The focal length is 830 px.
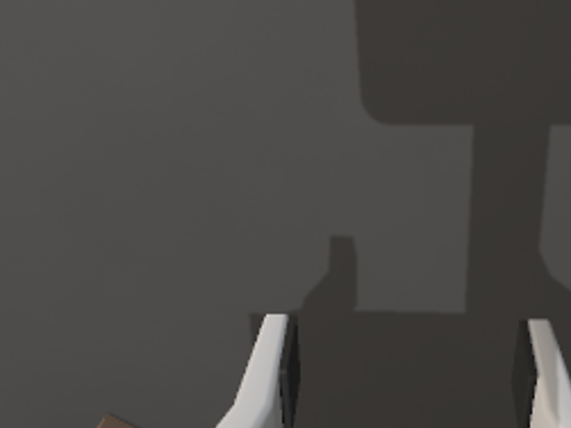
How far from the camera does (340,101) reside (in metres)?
0.21

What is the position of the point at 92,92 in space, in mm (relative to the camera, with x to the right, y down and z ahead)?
(-47, -30, 218)

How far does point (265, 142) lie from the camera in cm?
21.7

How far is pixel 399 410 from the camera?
0.25 m

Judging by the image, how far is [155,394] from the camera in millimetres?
262

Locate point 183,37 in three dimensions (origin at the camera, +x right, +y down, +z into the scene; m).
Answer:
(-0.024, -0.042, 0.208)

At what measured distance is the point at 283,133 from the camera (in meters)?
0.21

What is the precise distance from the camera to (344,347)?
0.800 ft

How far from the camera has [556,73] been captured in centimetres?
19.7

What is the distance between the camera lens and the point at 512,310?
0.23m

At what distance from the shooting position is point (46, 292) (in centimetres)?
24.9
